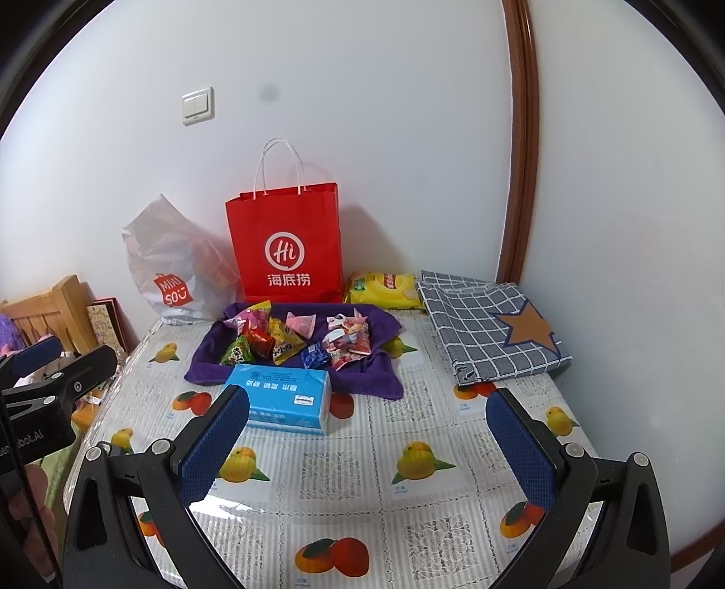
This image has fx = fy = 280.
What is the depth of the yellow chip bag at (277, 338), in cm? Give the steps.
True size ≈ 6.7 cm
Edges: (269, 327), (292, 356)
Size in the image = √((292 − 269)² + (356 − 327)²) = 37 px
Depth = focal length × true size ÷ size in the image = 280 × 6.7 ÷ 37 = 50.7 cm
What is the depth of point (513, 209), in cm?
62.5
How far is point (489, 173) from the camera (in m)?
0.603
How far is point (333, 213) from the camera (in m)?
0.493
